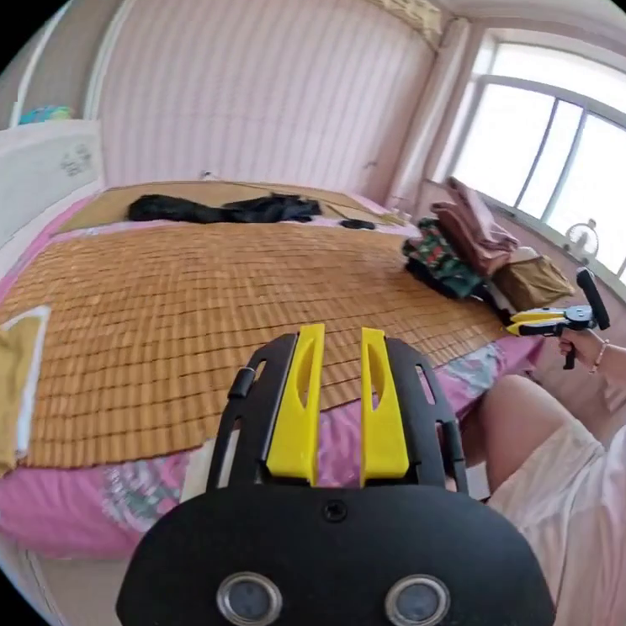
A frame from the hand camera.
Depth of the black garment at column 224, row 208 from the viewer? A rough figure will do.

1074 millimeters

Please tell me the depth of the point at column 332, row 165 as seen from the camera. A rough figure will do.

2116 millimeters

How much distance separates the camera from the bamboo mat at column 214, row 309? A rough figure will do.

519 millimeters

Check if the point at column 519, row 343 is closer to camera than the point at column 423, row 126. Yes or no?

yes

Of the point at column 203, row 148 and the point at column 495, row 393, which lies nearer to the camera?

the point at column 495, row 393

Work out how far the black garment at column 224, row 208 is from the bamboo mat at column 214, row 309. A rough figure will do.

778 millimeters

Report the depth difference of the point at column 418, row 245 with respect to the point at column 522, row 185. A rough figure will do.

-550 millimeters

